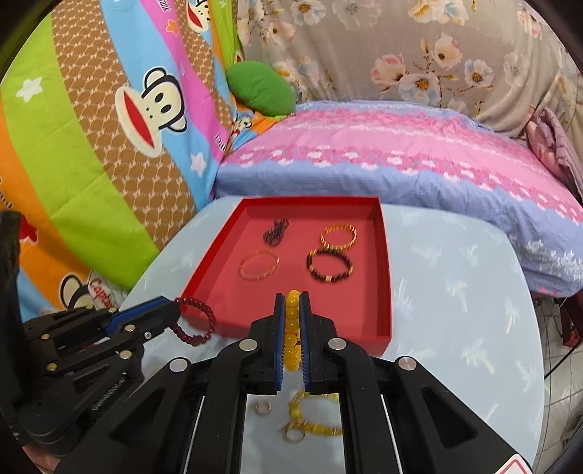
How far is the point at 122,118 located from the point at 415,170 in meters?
0.620

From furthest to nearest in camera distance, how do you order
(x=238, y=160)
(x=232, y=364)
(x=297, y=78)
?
(x=297, y=78)
(x=238, y=160)
(x=232, y=364)

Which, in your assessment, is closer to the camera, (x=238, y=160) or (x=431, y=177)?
(x=431, y=177)

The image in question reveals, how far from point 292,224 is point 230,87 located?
71.2 centimetres

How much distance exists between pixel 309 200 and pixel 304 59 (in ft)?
3.169

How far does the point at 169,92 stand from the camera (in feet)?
1.228

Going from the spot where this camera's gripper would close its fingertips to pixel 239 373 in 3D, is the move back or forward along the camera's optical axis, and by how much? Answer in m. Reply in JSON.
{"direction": "back", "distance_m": 0.068}

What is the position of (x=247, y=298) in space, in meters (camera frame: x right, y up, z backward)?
(-0.061, -0.072, -0.296)

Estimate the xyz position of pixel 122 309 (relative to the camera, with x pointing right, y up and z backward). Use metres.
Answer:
(-0.301, -0.113, -0.307)

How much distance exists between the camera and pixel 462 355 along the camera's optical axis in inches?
7.10

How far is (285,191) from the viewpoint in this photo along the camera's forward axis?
50.8cm

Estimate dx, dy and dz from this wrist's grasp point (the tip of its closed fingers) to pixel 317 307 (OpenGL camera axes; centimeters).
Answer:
(3.0, -4.0, -14.2)

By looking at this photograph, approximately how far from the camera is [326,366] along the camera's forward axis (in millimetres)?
68

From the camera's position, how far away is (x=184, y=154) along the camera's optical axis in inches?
17.43

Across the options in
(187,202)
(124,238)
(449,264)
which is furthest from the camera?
(187,202)

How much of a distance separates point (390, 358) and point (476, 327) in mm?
124

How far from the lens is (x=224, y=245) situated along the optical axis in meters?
0.347

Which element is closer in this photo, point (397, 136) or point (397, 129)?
point (397, 136)

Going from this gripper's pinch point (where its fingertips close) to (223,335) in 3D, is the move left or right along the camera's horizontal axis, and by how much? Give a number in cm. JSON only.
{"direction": "left", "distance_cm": 8.6}

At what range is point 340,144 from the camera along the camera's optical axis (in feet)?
1.846

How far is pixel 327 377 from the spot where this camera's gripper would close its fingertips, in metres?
0.067

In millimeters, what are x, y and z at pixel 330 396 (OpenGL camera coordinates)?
(38, -153, -189)

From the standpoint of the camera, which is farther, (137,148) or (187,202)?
(187,202)

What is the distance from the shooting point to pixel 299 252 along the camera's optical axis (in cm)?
34.5

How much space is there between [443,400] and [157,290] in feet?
1.304

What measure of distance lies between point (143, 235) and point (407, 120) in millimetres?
965

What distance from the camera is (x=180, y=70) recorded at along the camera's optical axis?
399mm
